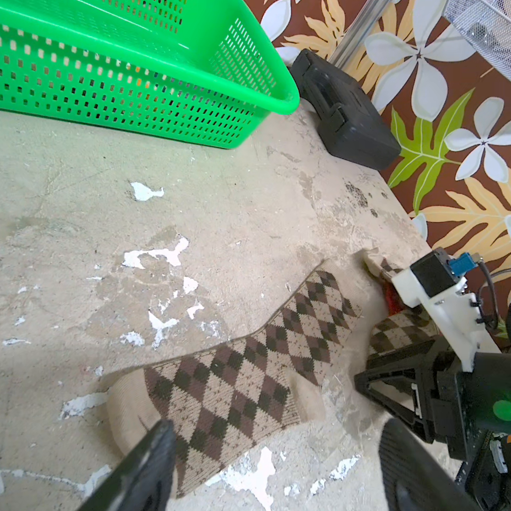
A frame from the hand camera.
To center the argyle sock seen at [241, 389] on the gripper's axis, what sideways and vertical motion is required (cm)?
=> left 3.2 centimeters, down 10.5 centimeters
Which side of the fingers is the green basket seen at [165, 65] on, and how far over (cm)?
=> left 9.2 centimeters
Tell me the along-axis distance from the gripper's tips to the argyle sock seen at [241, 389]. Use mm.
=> about 113 millimeters
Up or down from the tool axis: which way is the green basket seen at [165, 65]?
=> up
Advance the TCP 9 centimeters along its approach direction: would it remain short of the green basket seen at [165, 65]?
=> yes
